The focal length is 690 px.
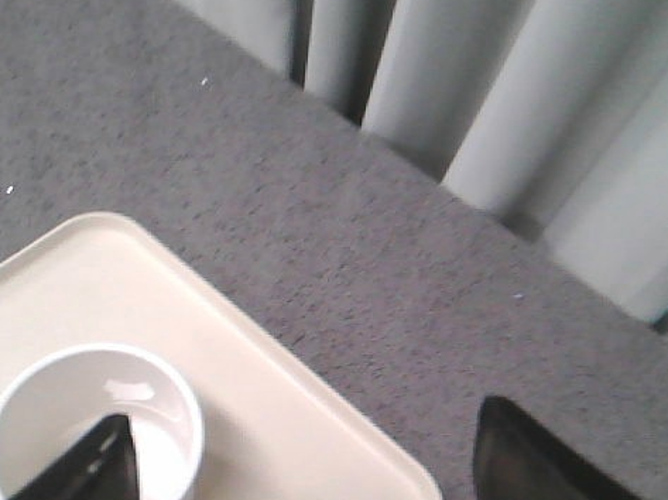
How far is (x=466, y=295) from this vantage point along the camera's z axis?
495 millimetres

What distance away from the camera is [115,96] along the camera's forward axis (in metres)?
0.55

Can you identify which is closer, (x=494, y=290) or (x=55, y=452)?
(x=55, y=452)

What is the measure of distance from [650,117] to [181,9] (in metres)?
0.40

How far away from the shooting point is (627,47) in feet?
1.44

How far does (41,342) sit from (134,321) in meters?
0.06

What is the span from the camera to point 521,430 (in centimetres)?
10.0

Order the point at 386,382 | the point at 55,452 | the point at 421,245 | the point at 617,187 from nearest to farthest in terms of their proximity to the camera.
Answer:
the point at 55,452 → the point at 386,382 → the point at 617,187 → the point at 421,245

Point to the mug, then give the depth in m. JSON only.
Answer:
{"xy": [37, 432], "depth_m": 0.359}

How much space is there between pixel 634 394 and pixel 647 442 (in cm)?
3.3

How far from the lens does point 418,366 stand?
0.45 metres

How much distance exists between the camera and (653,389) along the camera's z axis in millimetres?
475

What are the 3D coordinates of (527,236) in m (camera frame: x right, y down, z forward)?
(0.152, -0.010, 0.559)

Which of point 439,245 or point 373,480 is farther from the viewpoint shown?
point 439,245

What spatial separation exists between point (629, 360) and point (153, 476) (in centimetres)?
32.3

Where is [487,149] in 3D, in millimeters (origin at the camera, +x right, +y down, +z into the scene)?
(111, -73, 511)

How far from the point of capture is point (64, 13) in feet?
1.96

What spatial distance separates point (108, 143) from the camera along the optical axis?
20.51 inches

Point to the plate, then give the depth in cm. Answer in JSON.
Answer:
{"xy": [278, 482], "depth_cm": 39.2}
